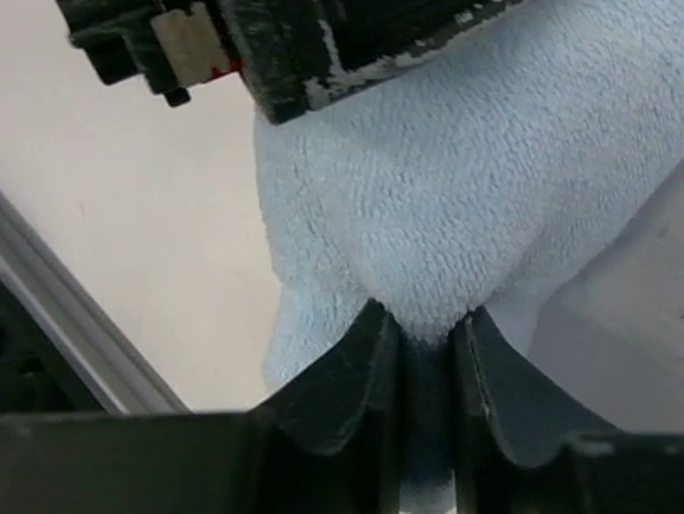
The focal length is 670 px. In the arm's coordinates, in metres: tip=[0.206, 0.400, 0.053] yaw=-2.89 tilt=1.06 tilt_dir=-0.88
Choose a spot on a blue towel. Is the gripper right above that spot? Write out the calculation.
Blue towel: pixel (457, 189)
Going straight down, the gripper lands at: (520, 293)
Gap right in the picture ≈ 0.020 m, after correcting for the viewing angle (in raw pixels, the point is left of the landing spot)
Gap up in the picture ≈ 0.024 m
Picture right, in the arm's axes = (cos(yaw), sin(yaw)) = (cos(-2.89), sin(-2.89)) = (-0.969, -0.249)
Picture up, in the arm's axes = (-sin(yaw), cos(yaw)) = (0.249, -0.969)
Move = gap right * picture right + gap up * picture up = 0.020 * (-0.969, -0.249) + 0.024 * (0.249, -0.969) = (-0.013, -0.028) m
Goal = tip + move = (0.206, 0.400) + (-0.013, -0.028) = (0.193, 0.372) m
Length of the move = sqrt((-0.013)^2 + (-0.028)^2) = 0.031 m
Lined up (within 0.02 m)? 0.031 >= 0.02, so no
